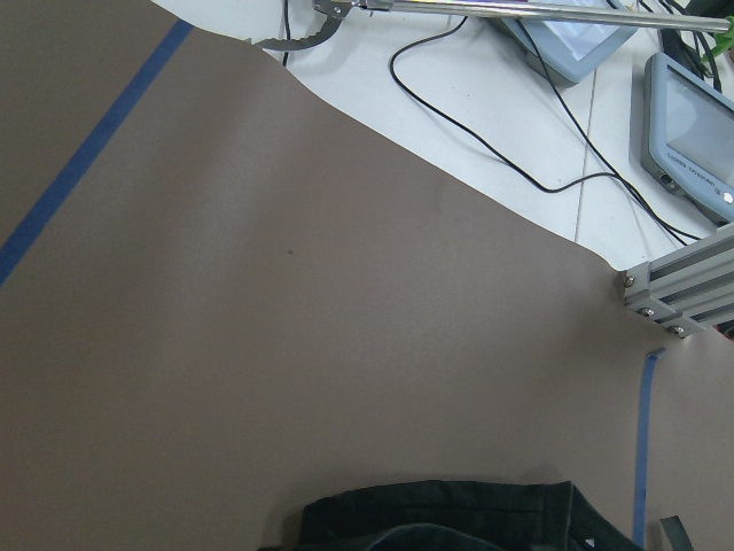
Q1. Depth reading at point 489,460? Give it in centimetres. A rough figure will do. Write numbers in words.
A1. Thirty-two centimetres.

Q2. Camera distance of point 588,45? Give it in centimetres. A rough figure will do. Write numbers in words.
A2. Sixty-eight centimetres.

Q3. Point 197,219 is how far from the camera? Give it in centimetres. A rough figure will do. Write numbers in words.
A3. Thirty centimetres.

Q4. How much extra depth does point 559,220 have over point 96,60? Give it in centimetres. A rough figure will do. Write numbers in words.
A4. Twenty-seven centimetres.

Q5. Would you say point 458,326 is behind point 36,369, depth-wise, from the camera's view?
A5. Yep.

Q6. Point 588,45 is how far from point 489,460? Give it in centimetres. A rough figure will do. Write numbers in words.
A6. Fifty-eight centimetres.

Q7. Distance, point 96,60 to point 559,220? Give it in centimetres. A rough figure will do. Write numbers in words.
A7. Forty-six centimetres.

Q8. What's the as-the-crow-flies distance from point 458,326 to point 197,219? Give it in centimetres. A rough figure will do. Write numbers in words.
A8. Seventeen centimetres.

